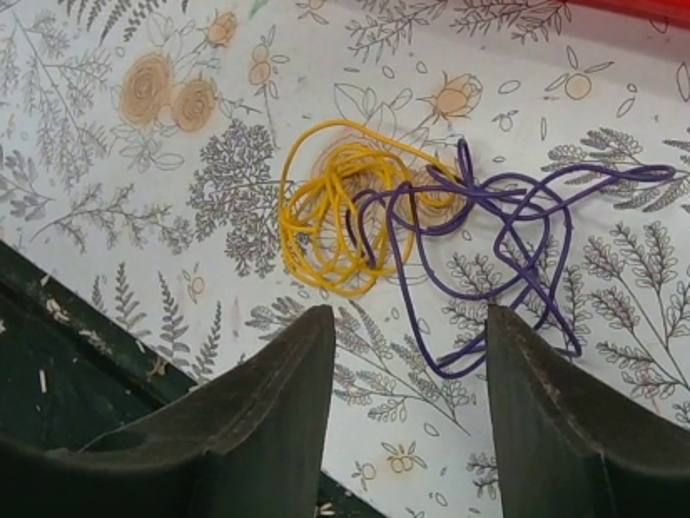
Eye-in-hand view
- true distance pixel (470, 428) to pixel (186, 139) (millimetres): 198
- pixel (470, 428) depth value (millimetres): 225
- closer one (pixel (186, 139), pixel (376, 510)): pixel (376, 510)
- shallower of pixel (368, 508) and pixel (219, 502): pixel (219, 502)
- dist pixel (376, 510) to pixel (679, 151) (millimetres): 164
- lens-to-pixel (635, 166) distance (millimetres): 204
- distance camera to pixel (679, 151) (millimetres): 197
